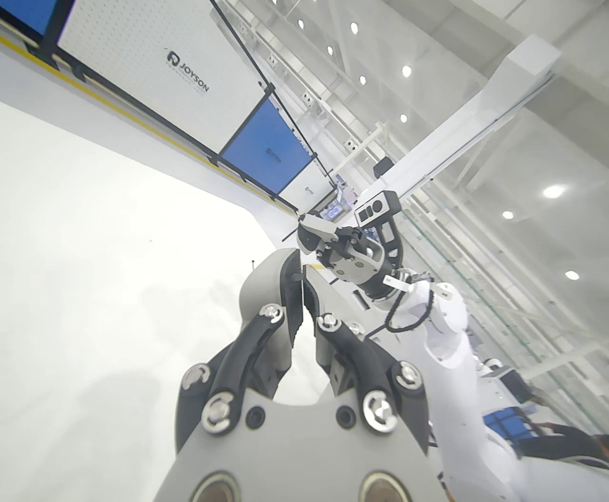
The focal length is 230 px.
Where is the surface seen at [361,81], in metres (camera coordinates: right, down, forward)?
(1.344, -4.014, 4.669)

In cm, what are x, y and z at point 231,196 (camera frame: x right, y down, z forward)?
(-70.3, -69.7, 219.6)

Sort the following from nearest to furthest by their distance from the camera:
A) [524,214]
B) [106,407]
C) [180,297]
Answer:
[106,407] < [180,297] < [524,214]

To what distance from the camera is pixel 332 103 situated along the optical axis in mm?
5281

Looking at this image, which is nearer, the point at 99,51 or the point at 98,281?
the point at 98,281

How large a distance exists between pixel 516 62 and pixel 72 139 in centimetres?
353.7

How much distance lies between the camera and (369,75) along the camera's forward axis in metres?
4.498

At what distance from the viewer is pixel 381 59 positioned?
12.877 ft

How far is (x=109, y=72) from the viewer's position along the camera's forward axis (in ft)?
4.506

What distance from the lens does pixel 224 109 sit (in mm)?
1957

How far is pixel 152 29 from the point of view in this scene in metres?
1.294

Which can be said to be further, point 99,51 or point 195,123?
point 195,123

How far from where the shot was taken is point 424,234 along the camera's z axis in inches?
191.55

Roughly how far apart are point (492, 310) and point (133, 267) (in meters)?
6.154

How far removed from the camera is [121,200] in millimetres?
336

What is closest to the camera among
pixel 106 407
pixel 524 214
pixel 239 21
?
pixel 106 407

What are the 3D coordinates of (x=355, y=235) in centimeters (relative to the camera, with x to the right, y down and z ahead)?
(7.0, -3.7, 27.6)

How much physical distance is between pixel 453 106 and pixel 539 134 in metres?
1.312

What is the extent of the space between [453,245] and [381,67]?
3870 mm

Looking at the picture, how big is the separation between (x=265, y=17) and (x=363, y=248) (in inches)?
295.51

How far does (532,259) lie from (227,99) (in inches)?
213.05

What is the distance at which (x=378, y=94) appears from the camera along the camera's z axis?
4622 millimetres

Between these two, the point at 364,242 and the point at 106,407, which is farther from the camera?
the point at 364,242
